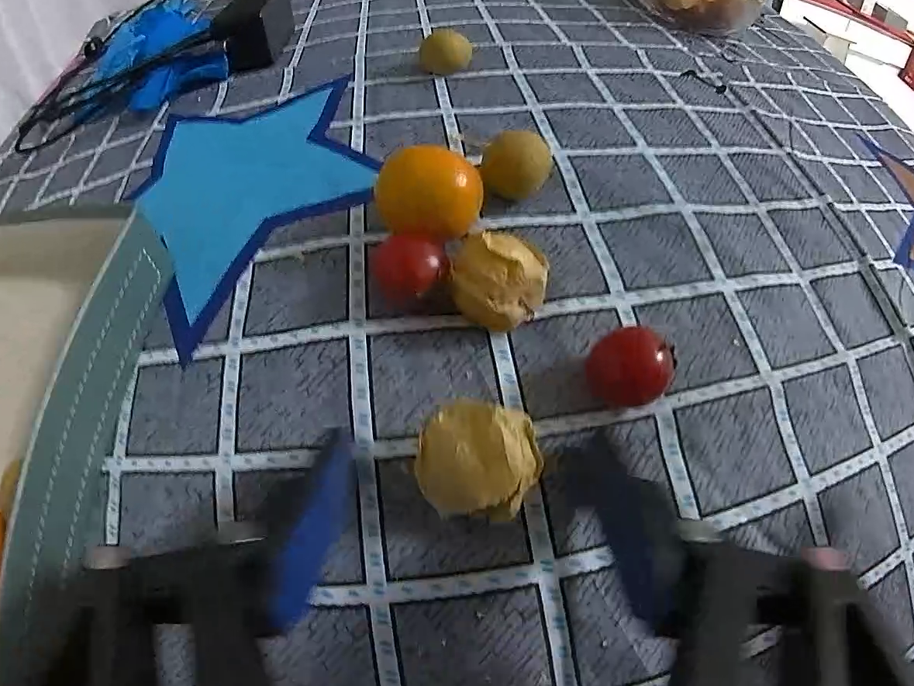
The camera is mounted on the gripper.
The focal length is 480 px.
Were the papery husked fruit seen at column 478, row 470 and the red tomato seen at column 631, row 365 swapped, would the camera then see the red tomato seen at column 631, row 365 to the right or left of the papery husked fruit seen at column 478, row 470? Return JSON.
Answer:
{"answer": "left"}
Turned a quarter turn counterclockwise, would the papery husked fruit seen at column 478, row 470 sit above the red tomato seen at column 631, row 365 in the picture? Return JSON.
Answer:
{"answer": "no"}
